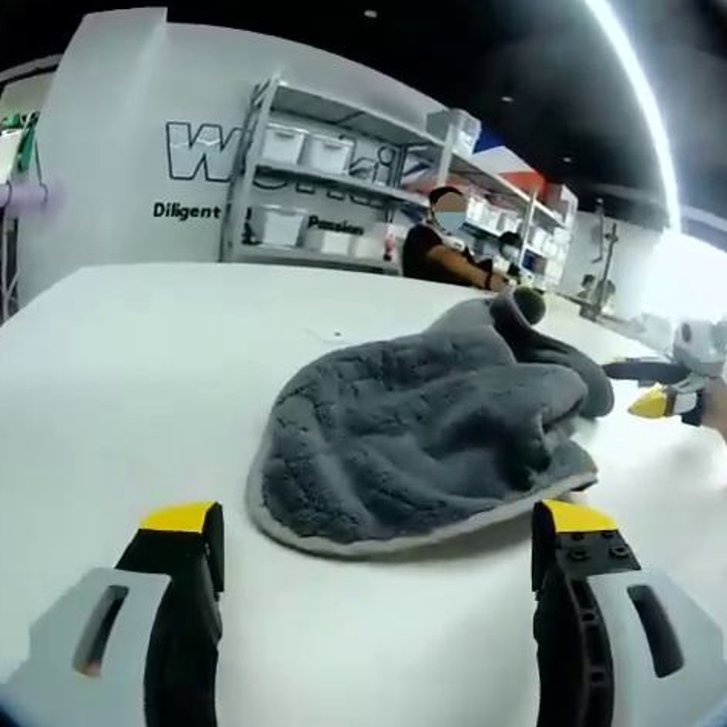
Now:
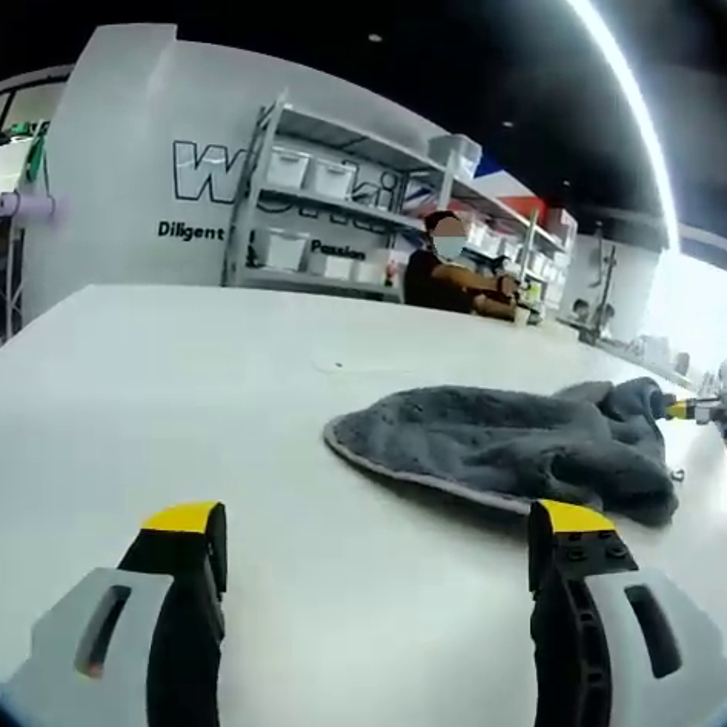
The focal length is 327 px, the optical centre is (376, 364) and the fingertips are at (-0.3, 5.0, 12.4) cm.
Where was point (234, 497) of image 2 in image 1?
[228, 481]
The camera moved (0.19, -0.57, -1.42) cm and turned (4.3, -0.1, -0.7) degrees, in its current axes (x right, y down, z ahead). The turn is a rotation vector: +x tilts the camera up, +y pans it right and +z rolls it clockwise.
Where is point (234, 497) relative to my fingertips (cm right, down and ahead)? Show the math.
Same point in image 1: (228, 481)
Lens distortion: too large to triangulate
Depth ≈ 17.0 cm
Right of the camera ≈ -8.5 cm
Down from the camera ≈ 7.9 cm
From the fingertips = (right, down, depth) − fingertips = (-8.5, 7.9, 17.0) − (-0.3, 5.0, 12.4) = (-8.2, 2.9, 4.6) cm
If I closed now, would that point be between the fingertips? no
